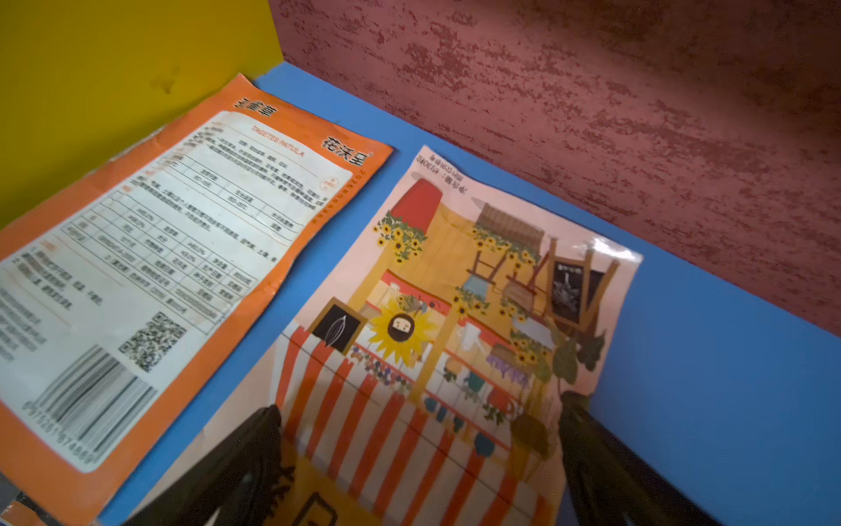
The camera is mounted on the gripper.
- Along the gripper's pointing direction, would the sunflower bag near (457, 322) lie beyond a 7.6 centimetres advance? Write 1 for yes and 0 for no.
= 0
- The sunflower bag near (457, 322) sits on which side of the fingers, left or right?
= right
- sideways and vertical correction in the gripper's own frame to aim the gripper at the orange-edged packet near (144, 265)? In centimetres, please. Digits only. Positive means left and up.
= [+11.1, +3.1]
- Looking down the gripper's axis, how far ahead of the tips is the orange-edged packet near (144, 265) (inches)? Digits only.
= 1.7
